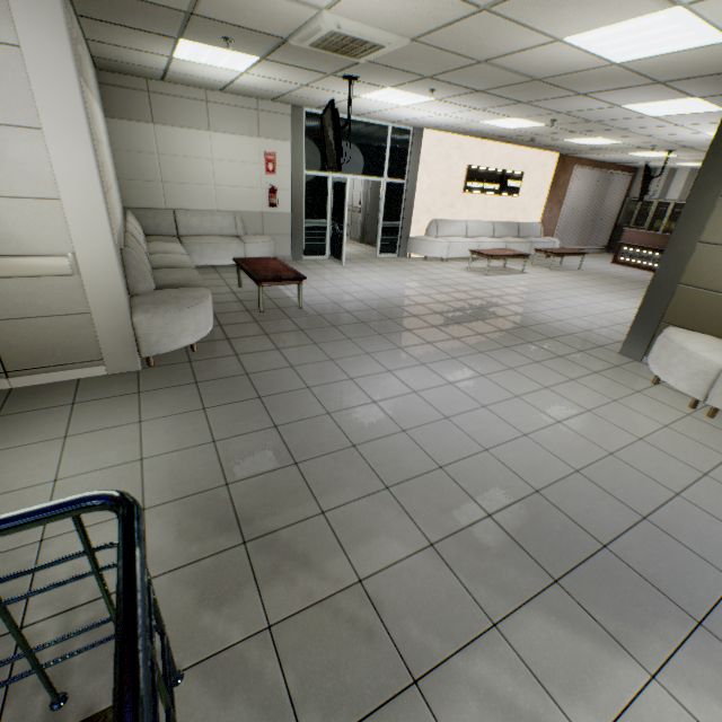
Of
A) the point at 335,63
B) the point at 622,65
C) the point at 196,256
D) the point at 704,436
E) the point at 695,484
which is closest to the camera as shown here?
the point at 695,484

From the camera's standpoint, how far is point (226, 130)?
24.4 ft

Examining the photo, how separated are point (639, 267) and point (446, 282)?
8427 mm

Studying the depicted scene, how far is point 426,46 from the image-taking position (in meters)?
3.88

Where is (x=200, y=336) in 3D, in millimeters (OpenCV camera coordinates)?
(-1868, -282, 4195)

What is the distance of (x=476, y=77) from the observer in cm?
477

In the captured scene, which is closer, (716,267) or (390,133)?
(716,267)

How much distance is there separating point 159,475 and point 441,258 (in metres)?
9.65

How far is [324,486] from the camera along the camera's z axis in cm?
255

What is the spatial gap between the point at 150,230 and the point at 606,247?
57.5 feet

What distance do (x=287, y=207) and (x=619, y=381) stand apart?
300 inches

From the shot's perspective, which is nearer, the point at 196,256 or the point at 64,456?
the point at 64,456

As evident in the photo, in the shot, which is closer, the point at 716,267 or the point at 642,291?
the point at 716,267

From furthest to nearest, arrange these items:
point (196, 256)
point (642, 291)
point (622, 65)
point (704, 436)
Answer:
point (642, 291) > point (196, 256) > point (622, 65) > point (704, 436)

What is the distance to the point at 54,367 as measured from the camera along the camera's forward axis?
11.2 ft

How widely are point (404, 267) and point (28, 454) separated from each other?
8333 mm

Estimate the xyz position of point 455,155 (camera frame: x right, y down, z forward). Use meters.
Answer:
(2.67, -5.85, 10.25)

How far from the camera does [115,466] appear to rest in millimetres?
2566

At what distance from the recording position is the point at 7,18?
2441mm

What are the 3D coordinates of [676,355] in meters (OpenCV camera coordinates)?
(3.52, -0.06, 4.04)

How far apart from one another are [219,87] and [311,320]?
501 cm

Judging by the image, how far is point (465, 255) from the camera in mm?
10844

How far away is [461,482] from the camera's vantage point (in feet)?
8.84
